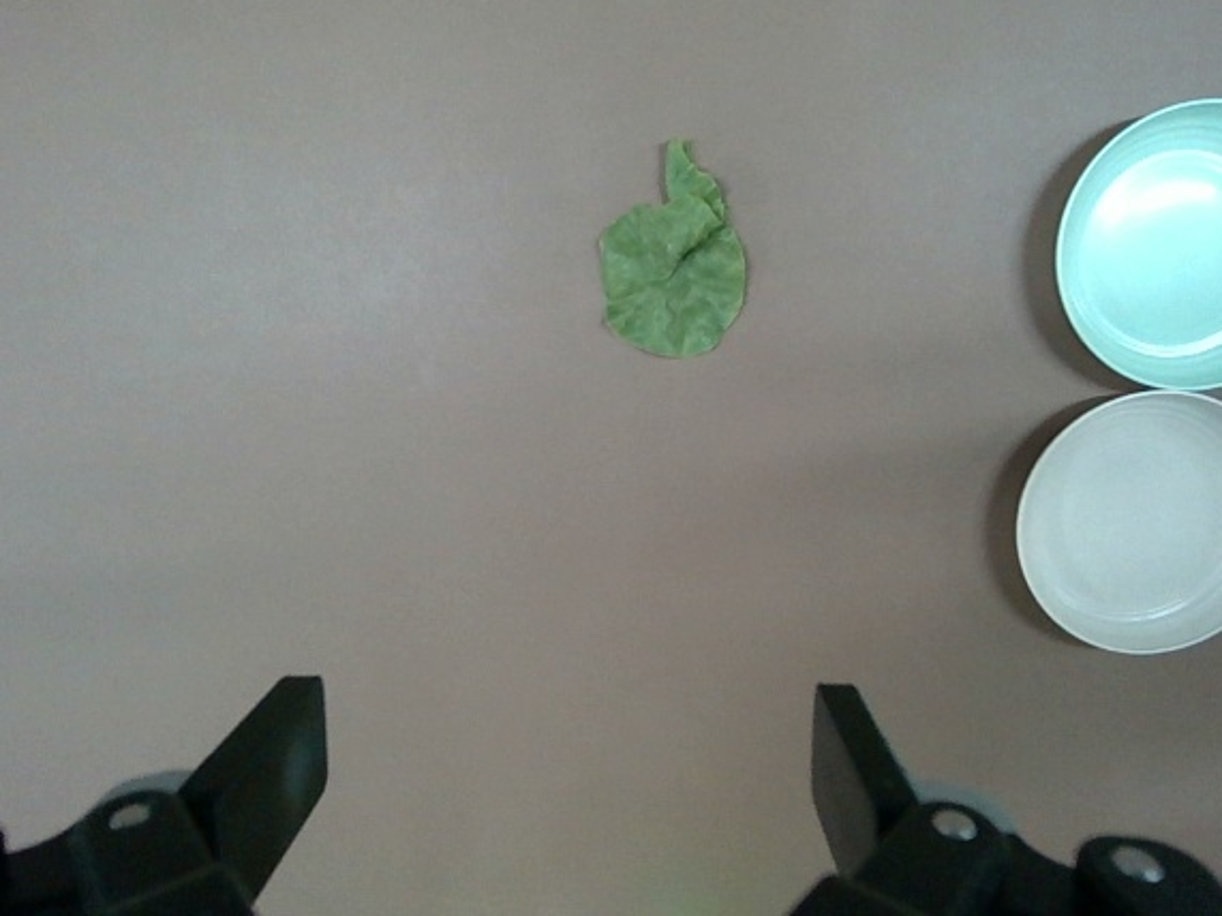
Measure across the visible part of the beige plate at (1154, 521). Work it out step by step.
Real size ≈ 19.8 cm
Edges: (1153, 392), (1153, 653)
Size in the image = 653 - 392 = 261 px
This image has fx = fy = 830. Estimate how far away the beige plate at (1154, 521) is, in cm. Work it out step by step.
Distance from the camera = focal length * real size / size in the image = 830 * 19.8 / 261 = 63.0 cm
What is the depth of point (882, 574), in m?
0.631
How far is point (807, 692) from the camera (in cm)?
64.5
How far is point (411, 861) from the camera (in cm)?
67.1
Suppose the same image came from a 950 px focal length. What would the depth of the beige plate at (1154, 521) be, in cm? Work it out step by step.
Distance from the camera = focal length * real size / size in the image = 950 * 19.8 / 261 = 72.1 cm
